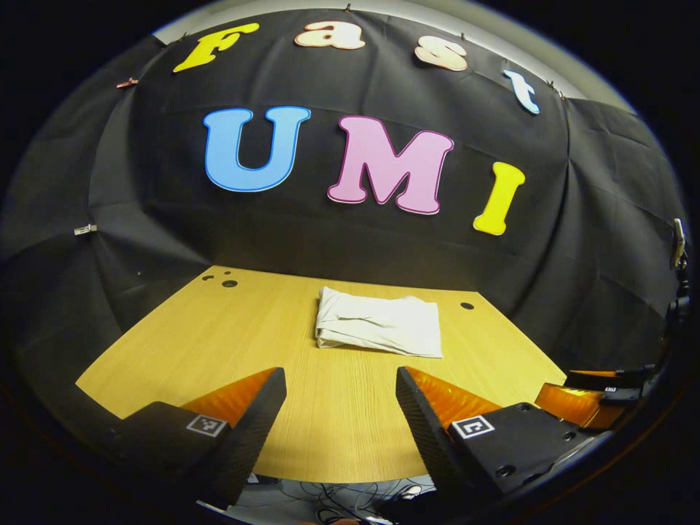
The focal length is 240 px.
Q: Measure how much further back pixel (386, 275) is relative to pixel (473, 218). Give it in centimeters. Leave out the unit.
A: 14.3
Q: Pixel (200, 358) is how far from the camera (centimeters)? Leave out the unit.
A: 36.9
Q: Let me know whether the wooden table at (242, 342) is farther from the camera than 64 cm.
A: No.
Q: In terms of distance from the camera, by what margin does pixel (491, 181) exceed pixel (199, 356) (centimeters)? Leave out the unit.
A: 25.5
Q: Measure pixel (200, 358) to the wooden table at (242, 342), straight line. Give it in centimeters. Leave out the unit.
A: 10.9
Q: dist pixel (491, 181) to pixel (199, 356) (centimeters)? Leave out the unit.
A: 97.9
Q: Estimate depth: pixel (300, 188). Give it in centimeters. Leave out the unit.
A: 63.4
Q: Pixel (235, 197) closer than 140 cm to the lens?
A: Yes.
